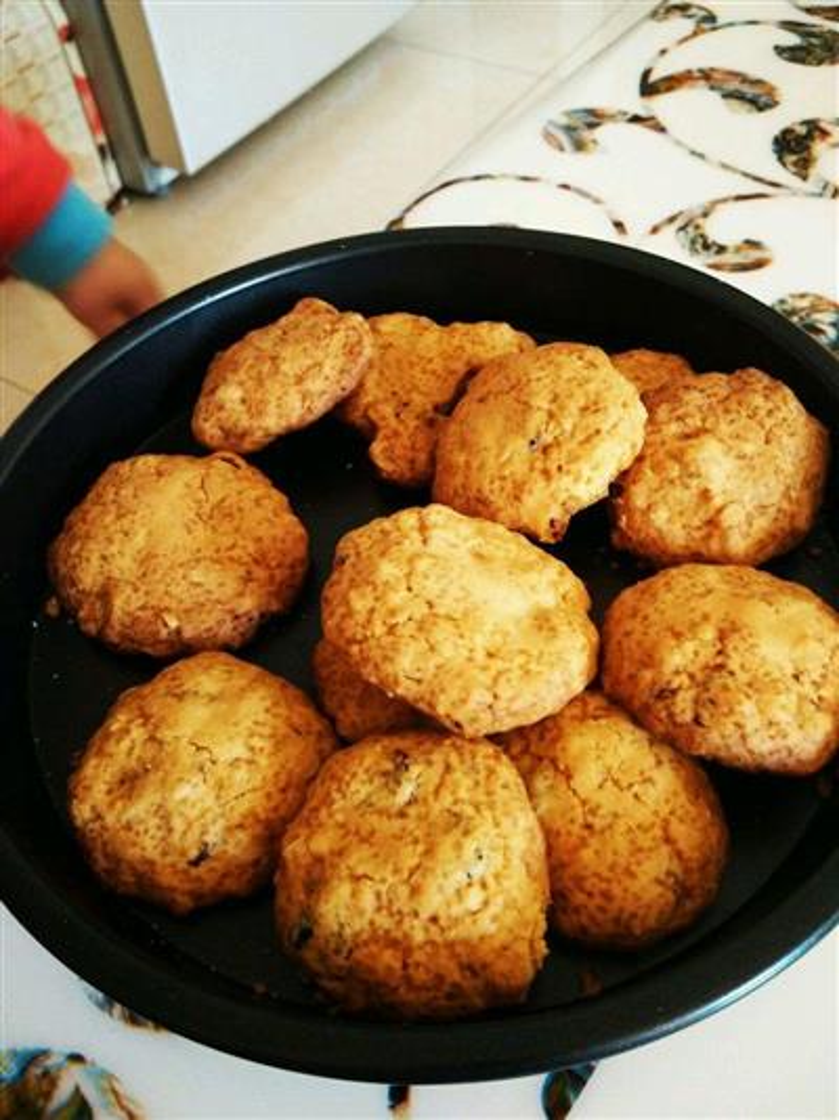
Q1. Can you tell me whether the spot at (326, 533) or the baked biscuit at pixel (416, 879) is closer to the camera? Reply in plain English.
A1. From the camera's viewpoint, the closer of the spot at (326, 533) and the baked biscuit at pixel (416, 879) is the baked biscuit at pixel (416, 879).

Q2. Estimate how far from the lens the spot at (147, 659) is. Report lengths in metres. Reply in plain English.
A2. Looking through the camera, the spot at (147, 659) is about 0.464 m away.

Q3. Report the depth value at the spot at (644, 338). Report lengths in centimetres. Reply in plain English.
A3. The distance from the camera to the spot at (644, 338) is 51.1 cm.

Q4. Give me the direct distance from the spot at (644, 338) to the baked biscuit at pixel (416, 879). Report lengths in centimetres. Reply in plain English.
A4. A straight line from the spot at (644, 338) to the baked biscuit at pixel (416, 879) would be 20.9 cm long.

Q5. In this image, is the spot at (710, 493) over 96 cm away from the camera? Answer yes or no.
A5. No.

